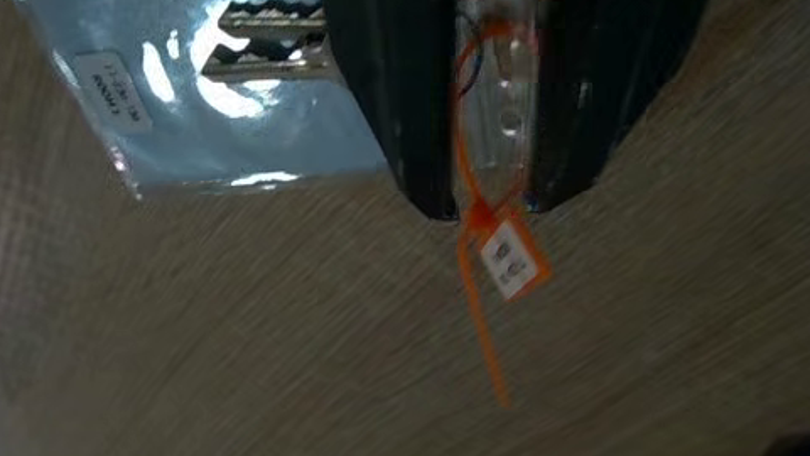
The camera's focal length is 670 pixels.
**What would a ruler say the small white tag located at 105,81 is, lengthwise, in m?**
0.020 m

